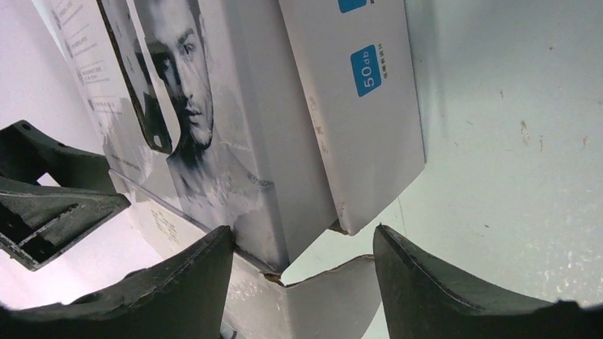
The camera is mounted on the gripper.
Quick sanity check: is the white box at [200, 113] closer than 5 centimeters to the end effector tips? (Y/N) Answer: N
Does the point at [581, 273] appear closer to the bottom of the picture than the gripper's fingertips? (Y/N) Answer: Y
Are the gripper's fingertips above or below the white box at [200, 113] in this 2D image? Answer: below
